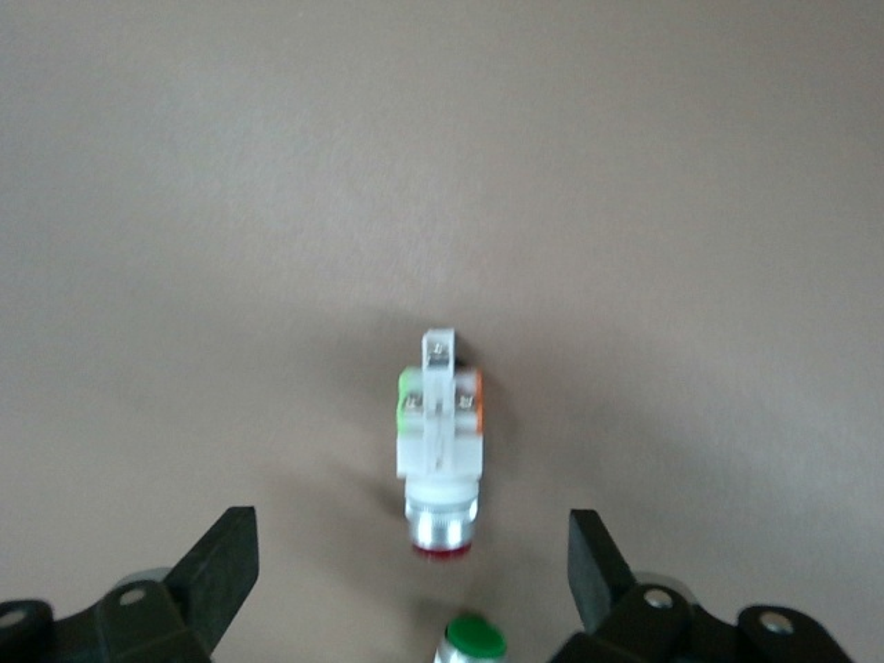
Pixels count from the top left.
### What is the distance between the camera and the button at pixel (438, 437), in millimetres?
Looking through the camera, the button at pixel (438, 437) is about 191 millimetres away.

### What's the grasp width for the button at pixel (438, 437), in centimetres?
The span of the button at pixel (438, 437) from edge to edge is 3.1 centimetres.

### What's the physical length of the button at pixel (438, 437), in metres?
Based on the photo, the length of the button at pixel (438, 437) is estimated at 0.084 metres.

